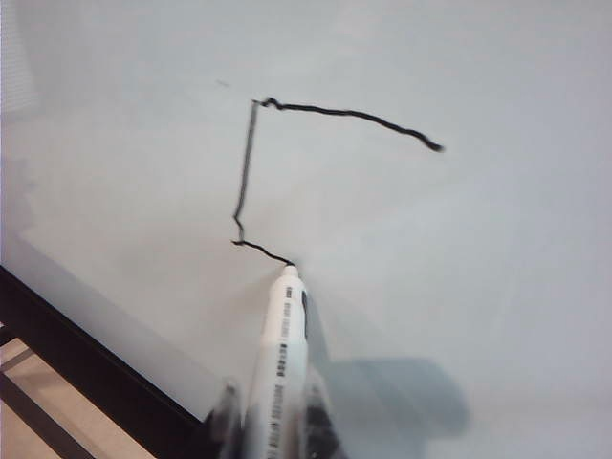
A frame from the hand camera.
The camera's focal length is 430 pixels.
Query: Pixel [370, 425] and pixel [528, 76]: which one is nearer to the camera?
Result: pixel [528, 76]
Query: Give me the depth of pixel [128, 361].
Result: 0.360 m
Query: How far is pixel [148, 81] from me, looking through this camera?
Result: 0.195 m
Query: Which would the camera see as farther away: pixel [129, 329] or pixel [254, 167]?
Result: pixel [129, 329]
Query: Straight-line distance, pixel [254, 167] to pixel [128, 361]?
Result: 0.260 m
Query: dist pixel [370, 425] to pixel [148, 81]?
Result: 0.188 m
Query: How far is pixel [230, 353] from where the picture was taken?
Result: 0.254 m
